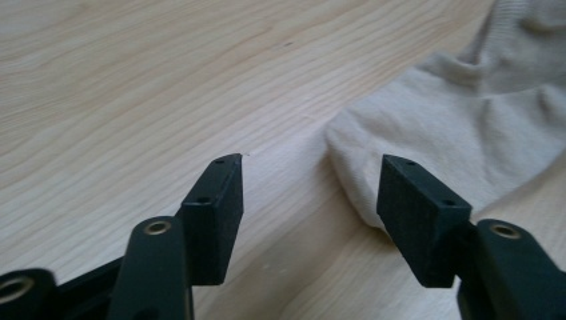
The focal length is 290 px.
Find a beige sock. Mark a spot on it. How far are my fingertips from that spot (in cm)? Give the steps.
Where the fingertips would meet: pixel (307, 179), depth ≈ 11.4 cm
Beige sock: pixel (466, 116), depth ≈ 17.3 cm
Ahead = object depth - fingertip depth = 17.3 - 11.4 = 5.9 cm
Right of the fingertips ≈ 10.1 cm
Down from the fingertips ≈ -3.4 cm
Total distance = sqrt(ahead^2 + right^2 + down^2) = sqrt(5.9^2 + 10.1^2 + (-3.4)^2) = 12.2 cm
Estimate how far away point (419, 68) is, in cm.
19.3
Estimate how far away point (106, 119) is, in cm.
15.6
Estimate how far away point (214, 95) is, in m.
0.171
